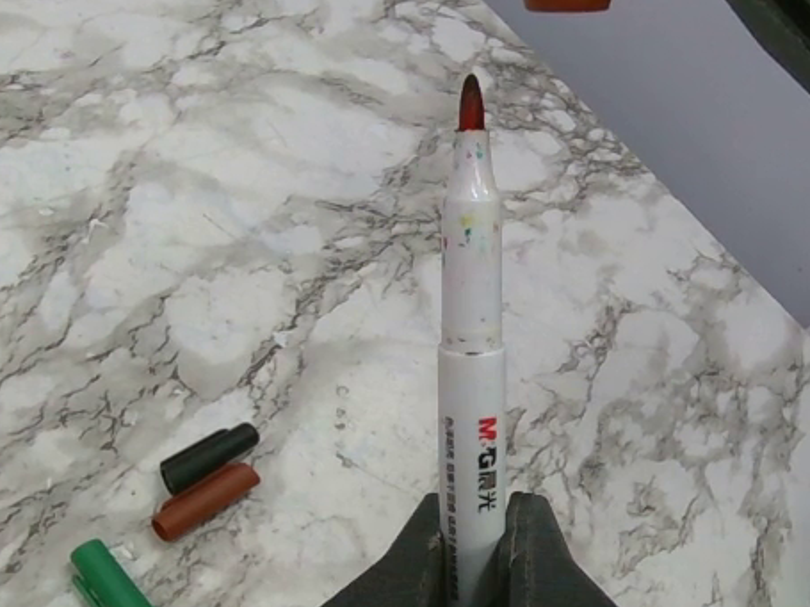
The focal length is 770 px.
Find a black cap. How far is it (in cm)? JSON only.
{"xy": [223, 445], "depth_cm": 30.4}
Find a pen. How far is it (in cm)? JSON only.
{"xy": [469, 356], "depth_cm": 10.8}
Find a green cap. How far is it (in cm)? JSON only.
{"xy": [118, 602], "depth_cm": 25.8}
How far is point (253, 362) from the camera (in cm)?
34.2
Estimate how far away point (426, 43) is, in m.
0.542
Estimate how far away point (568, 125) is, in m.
0.590
